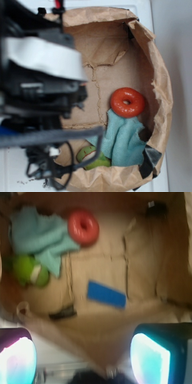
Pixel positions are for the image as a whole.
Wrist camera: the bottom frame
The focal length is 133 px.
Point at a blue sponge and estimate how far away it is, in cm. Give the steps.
Position in the image: (106, 294)
Edge pixels: (87, 289), (125, 299)
Span in the image = √((125 − 87)² + (299 − 289)²) = 39 px
Physical span ≈ 7.2 cm
Depth = focal length × physical span ÷ span in the image = 133 × 7.2 ÷ 39 = 24.6 cm
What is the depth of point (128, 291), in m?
0.247
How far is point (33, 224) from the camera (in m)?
0.206
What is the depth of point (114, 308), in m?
0.247
